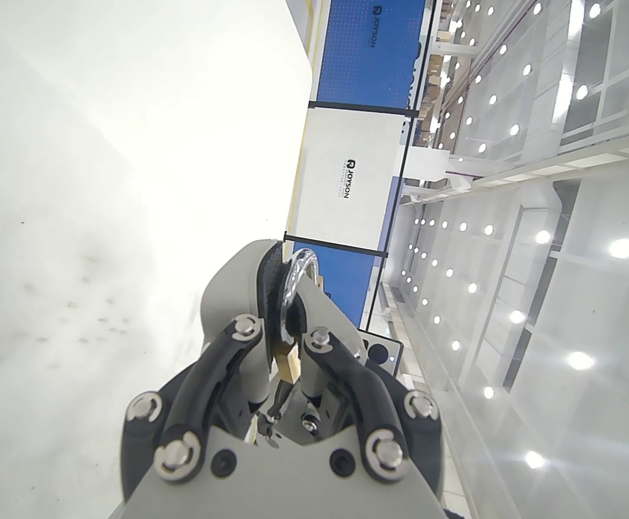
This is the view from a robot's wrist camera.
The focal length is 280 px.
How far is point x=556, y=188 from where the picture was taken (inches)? 176.6 in
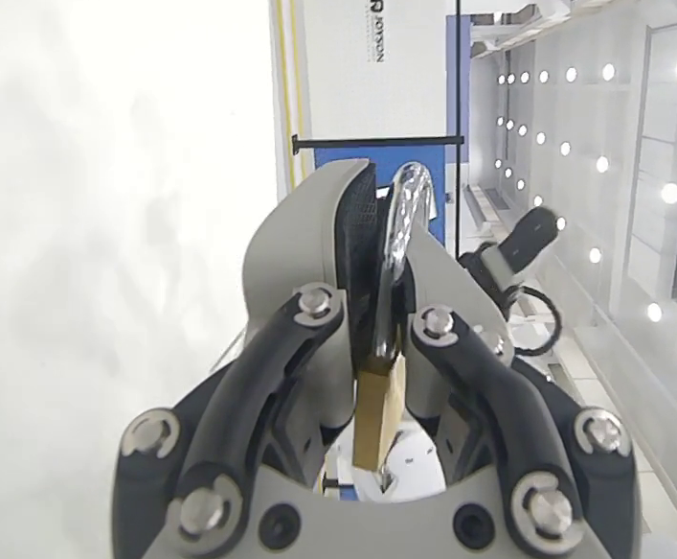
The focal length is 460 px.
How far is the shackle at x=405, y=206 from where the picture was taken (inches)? 4.8 in
